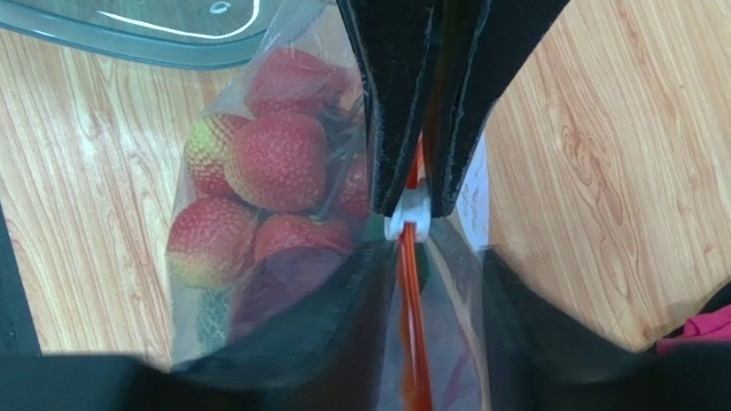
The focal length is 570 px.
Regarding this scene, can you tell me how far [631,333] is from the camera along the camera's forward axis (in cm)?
39.4

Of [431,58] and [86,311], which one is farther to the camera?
[86,311]

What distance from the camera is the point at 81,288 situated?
34.9 cm

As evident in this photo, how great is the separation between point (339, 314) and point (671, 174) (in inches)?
15.62

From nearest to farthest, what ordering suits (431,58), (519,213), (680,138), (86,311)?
1. (431,58)
2. (86,311)
3. (519,213)
4. (680,138)

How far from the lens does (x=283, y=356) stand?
0.081 m

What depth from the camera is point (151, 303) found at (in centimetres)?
35.3

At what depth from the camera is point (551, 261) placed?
0.391m

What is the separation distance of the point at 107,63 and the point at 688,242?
1.378ft

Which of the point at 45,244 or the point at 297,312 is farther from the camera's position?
the point at 45,244

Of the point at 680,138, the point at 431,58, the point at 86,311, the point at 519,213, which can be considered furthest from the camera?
the point at 680,138

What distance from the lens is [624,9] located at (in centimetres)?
42.4

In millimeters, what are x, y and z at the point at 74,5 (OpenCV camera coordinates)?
(-176, -123, 366)

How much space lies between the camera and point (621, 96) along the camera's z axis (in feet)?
1.361

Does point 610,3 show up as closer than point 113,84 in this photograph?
No

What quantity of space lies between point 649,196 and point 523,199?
10.4 cm

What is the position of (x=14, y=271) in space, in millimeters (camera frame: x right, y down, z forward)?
(-198, 37, 348)

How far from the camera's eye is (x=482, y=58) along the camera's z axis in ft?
0.297

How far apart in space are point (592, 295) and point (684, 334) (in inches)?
2.61

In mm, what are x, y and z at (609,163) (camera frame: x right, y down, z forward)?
(181, -31, 407)

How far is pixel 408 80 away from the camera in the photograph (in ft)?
0.310

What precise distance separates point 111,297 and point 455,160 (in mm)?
295

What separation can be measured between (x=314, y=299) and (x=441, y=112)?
4.1cm
